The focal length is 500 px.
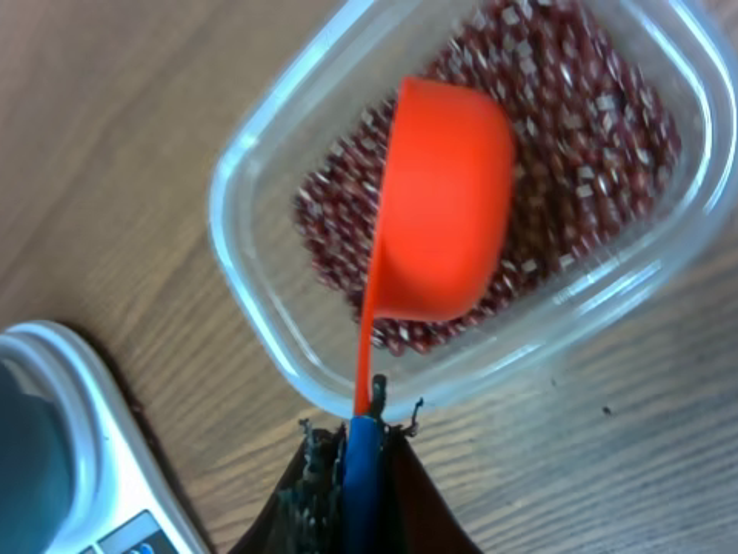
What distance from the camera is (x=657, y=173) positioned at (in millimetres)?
153

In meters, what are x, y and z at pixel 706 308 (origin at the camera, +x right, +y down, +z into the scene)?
(0.124, 0.012, 0.182)

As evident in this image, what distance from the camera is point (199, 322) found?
0.299 meters

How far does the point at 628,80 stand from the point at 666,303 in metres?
0.085

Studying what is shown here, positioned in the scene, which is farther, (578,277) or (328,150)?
(328,150)

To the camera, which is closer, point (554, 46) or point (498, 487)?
point (554, 46)

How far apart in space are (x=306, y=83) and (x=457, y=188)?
6.9 cm

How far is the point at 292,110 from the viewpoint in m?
0.170

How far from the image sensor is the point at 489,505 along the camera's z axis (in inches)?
9.01

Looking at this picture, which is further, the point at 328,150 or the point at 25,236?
the point at 25,236

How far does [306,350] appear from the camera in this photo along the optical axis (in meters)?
0.179

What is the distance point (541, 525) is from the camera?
21.9 centimetres

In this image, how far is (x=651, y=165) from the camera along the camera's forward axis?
15.4 centimetres

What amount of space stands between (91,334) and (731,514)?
37.0 cm

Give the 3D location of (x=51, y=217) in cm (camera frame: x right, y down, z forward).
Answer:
(-22.6, -4.2, 35.3)

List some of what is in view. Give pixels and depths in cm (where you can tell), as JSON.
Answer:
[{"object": "orange scoop", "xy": [443, 200], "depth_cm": 13.1}, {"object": "clear plastic tub", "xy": [569, 186]}]

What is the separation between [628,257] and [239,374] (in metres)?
0.222

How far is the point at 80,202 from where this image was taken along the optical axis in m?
0.337
